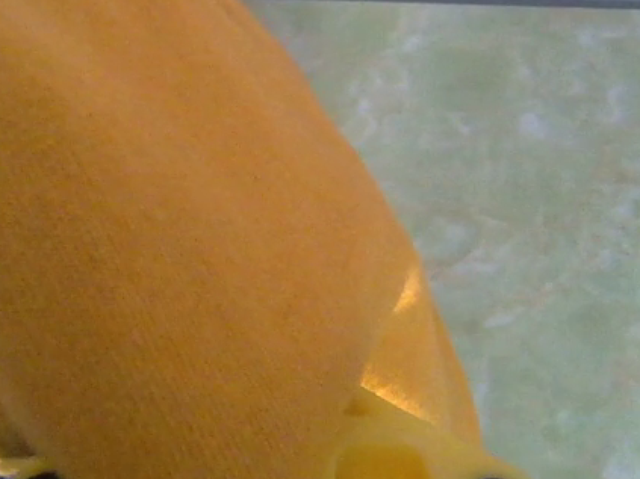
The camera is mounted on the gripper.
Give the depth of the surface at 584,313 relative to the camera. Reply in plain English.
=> The surface at 584,313 is at a depth of 39.6 cm.
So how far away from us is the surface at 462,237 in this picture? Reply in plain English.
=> The surface at 462,237 appears at a camera distance of 37.7 cm.
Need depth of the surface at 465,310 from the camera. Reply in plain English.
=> The distance between the lens and the surface at 465,310 is 37.2 cm.
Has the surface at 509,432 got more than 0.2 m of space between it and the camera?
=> Yep.
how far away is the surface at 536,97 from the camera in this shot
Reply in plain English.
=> The surface at 536,97 is at a depth of 40.4 cm.
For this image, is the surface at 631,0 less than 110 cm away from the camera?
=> Yep.
